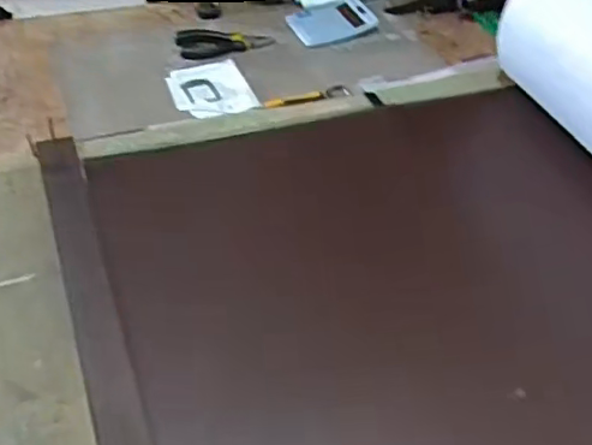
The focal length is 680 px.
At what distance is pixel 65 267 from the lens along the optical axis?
70.5 cm

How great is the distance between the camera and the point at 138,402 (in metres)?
0.614

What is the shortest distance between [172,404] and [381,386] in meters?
0.216

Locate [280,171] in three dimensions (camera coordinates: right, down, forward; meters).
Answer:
(-0.019, -0.061, 0.813)

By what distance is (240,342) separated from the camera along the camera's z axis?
686mm

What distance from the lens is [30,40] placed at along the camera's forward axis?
1.031 metres

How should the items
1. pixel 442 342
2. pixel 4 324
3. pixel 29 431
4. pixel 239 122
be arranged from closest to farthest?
pixel 29 431 < pixel 4 324 < pixel 442 342 < pixel 239 122

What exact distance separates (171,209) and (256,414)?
25.3cm

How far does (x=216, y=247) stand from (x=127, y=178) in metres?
0.147

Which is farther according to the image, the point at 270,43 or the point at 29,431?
the point at 270,43

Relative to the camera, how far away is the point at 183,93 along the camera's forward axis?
988 mm

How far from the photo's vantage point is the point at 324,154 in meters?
0.853

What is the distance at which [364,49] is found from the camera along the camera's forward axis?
44.34 inches

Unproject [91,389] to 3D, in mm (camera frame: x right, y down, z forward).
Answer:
(-187, 152, 617)

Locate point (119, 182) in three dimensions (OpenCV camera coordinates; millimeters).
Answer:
(-207, -47, 793)

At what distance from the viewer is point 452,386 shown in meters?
0.694

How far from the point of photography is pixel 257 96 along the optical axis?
0.996m

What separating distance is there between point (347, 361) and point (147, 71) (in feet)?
1.823

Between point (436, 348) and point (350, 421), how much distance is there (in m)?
0.123

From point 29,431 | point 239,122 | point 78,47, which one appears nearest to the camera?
point 29,431

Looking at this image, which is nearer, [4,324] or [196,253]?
[4,324]

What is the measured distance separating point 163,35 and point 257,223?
0.450 m

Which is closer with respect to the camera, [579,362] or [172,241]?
[579,362]
